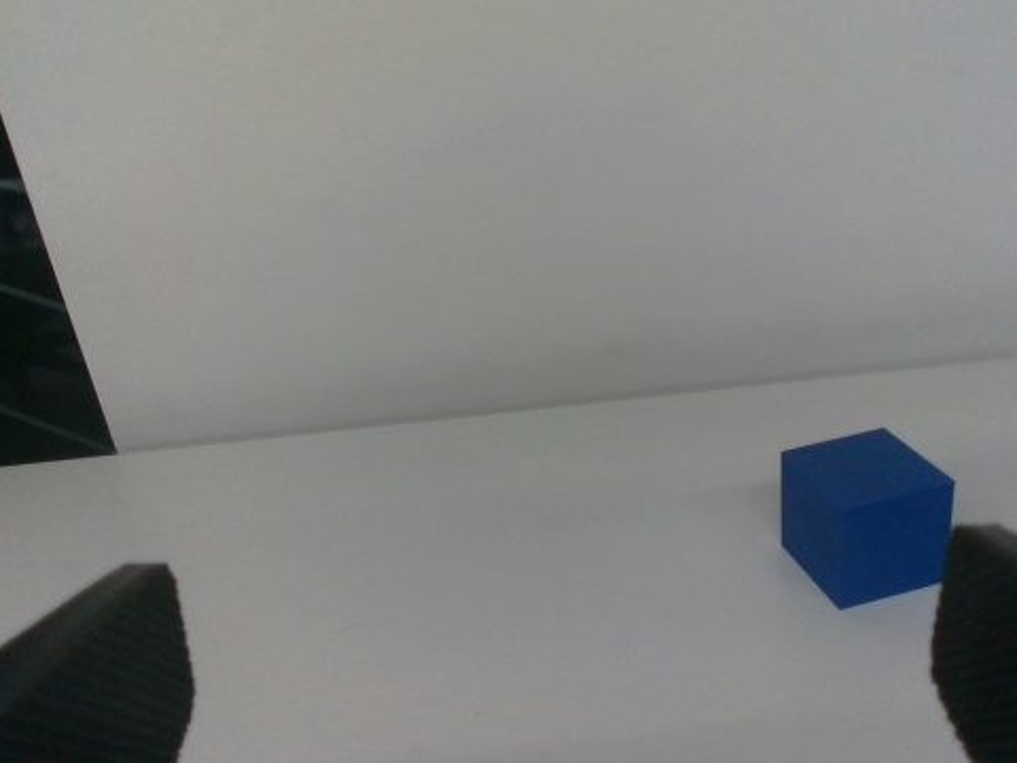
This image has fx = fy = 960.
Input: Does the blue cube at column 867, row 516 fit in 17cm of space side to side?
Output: Yes.
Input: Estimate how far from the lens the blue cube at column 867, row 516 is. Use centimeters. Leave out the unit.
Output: 38.7
